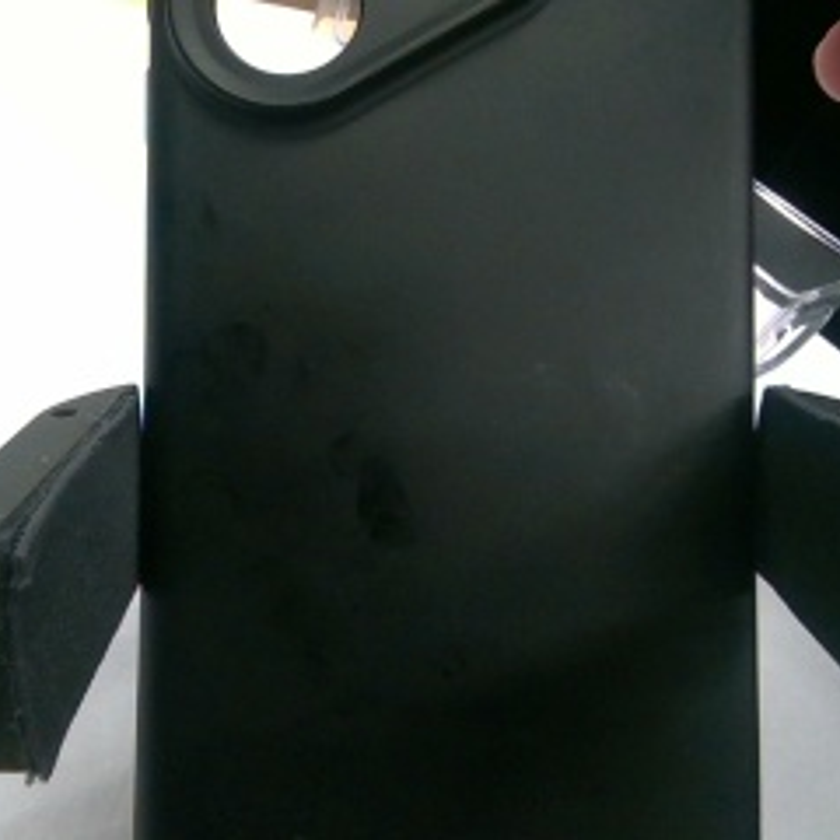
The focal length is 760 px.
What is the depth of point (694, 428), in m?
0.092
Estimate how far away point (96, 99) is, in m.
0.308
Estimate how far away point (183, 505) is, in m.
0.092
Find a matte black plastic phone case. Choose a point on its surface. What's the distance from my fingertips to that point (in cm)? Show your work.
Where the fingertips would meet: at (435, 433), depth: about 11.2 cm
Matte black plastic phone case: at (446, 565), depth: about 9.0 cm
Ahead = object depth - fingertip depth = 9.0 - 11.2 = -2.2 cm
Right of the fingertips: about -0.1 cm
Down from the fingertips: about 1.5 cm
Total distance = sqrt(ahead^2 + right^2 + down^2) = sqrt((-2.2)^2 + (-0.1)^2 + 1.5^2) = 2.7 cm
